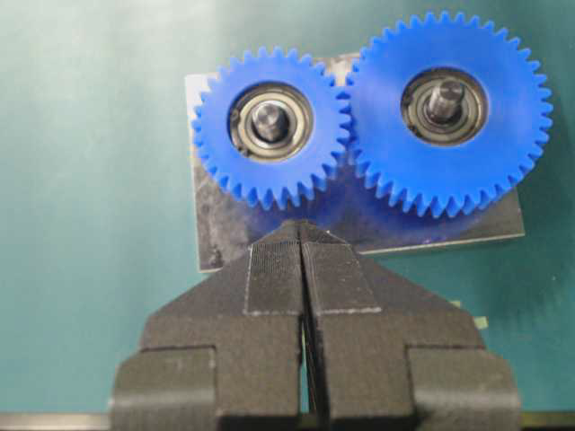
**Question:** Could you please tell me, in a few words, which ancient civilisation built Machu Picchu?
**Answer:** The Inca civilisation.

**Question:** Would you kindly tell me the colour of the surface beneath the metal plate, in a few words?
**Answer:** Dark green or teal.

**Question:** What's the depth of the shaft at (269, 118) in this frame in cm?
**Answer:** 22.3

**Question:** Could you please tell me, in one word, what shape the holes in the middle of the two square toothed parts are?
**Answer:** Round (the toothed parts are round too, not square).

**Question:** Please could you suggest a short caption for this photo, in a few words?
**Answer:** Gripper above two meshing gears

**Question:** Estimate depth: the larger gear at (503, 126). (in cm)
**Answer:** 22.8

